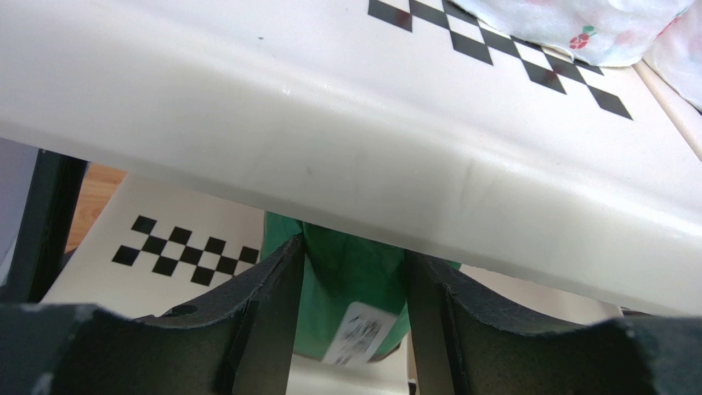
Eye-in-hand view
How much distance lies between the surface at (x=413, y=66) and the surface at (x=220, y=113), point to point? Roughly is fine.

Approximately 4 cm.

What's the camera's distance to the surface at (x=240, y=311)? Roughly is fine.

The surface at (x=240, y=311) sits about 7 cm away.

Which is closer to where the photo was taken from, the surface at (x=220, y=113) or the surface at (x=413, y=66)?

The surface at (x=220, y=113) is closest.

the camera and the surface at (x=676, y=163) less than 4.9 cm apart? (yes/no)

No.

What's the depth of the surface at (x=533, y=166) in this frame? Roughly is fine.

Estimated at 7 cm.

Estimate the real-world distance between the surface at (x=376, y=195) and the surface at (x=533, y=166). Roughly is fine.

Best guess: 3 cm.

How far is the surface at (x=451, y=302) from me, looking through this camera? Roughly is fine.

Somewhere near 8 cm.

